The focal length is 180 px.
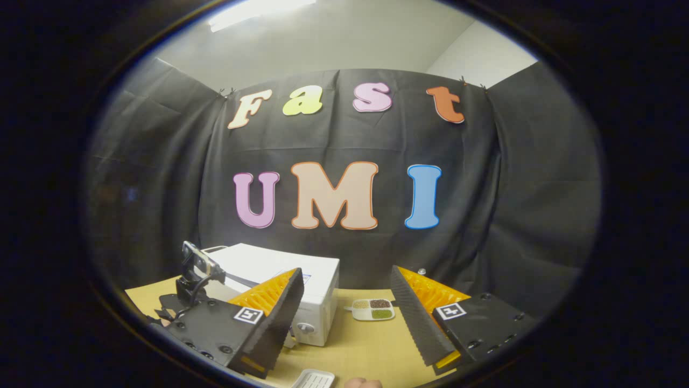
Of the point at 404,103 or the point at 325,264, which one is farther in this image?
the point at 404,103

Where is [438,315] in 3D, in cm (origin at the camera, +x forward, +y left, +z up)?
(6.1, -5.0, -7.2)

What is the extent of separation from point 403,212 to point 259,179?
2.251 feet

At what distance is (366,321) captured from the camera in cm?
47.1

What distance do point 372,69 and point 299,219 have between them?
1040 millimetres

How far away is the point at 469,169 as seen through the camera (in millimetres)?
660

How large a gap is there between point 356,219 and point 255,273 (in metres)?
0.461

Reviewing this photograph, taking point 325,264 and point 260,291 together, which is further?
point 325,264

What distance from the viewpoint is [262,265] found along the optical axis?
17.69 inches

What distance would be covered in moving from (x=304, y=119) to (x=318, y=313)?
86.6cm

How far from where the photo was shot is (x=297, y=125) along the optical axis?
75.9 cm

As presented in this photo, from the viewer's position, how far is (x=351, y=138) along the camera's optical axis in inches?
28.92

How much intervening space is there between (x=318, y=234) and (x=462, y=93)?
3.916 feet

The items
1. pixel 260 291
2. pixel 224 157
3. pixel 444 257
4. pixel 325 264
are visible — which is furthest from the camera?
pixel 224 157

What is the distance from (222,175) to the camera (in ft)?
2.615

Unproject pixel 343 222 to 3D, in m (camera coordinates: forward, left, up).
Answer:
(0.724, 0.011, -0.118)

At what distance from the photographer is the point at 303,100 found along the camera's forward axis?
0.762 m

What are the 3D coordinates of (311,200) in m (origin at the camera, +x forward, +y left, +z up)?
(0.736, 0.148, -0.015)

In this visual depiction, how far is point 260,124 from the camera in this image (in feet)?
2.593

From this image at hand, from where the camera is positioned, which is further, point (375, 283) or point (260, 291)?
point (375, 283)

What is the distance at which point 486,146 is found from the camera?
61.7 centimetres

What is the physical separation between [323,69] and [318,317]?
1362 mm

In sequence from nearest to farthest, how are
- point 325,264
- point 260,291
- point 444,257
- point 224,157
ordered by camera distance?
point 260,291, point 325,264, point 444,257, point 224,157
